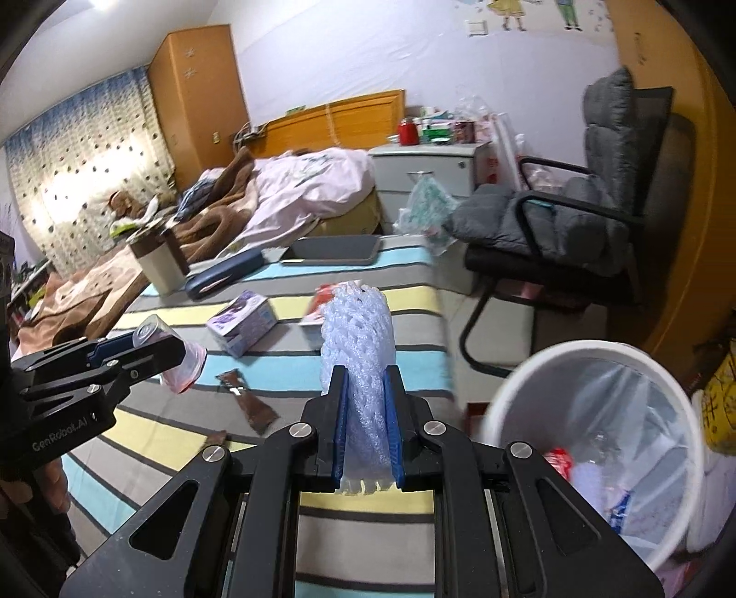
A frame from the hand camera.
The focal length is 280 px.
Am I right that point (283, 117) is closer to the camera than the white trash bin seen at (505, 405), or not? Answer in JSON.
Answer:
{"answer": false}
Pick the nearer of point (253, 150) and point (278, 439). Answer in JSON.
Answer:
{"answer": "point (278, 439)"}
At what distance from the camera does point (246, 200) appear in cm? Roughly is fine. Answer in JSON.
Answer:
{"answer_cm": 115}
For this image, is the camera closer to point (501, 177) or not, when compared with point (296, 71)? Answer in JSON.
Answer:
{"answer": true}
Range to point (207, 191) in cm? Roughly is fine. Answer in JSON.
Answer:
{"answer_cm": 121}
Report the point-to-point distance between the white trash bin seen at (505, 405) and point (246, 200). Report lengths in cm. Roughly is fine. Answer in JSON.
Answer:
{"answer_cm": 127}
What is the direct line distance between point (253, 150) and point (296, 71) in cm? Roughly is fine. Answer in JSON.
Answer:
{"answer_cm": 71}
